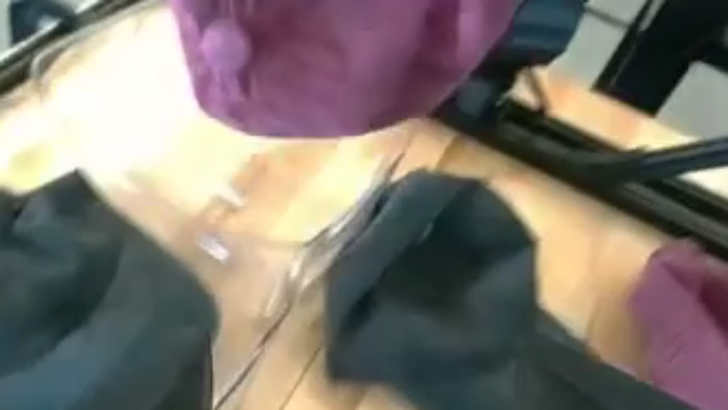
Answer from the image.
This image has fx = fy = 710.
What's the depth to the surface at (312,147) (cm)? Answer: The depth of the surface at (312,147) is 66.7 cm.
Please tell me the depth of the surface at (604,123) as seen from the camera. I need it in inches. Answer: The surface at (604,123) appears at a camera distance of 31.7 in.
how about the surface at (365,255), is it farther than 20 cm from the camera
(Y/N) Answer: Y
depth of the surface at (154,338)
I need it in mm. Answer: Relative to the camera, the surface at (154,338) sits at a depth of 420 mm.
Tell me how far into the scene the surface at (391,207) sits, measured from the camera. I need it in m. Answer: In this image, the depth of the surface at (391,207) is roughly 0.541 m.
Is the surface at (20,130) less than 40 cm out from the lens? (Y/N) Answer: N
